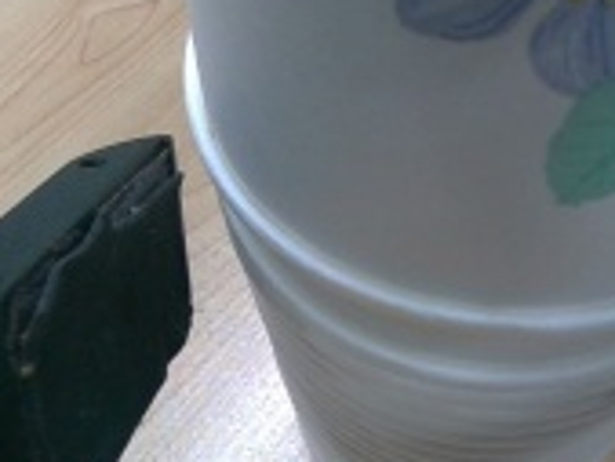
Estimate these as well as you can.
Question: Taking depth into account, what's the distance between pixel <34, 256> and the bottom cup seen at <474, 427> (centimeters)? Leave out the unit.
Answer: 5

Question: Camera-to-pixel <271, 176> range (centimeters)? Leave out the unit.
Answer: 7

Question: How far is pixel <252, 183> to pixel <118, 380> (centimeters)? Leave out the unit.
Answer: 3

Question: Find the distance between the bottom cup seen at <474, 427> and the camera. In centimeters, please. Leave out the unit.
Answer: 9

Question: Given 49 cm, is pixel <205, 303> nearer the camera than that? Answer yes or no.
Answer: yes

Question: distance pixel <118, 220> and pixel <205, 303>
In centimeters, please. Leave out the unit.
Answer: 11

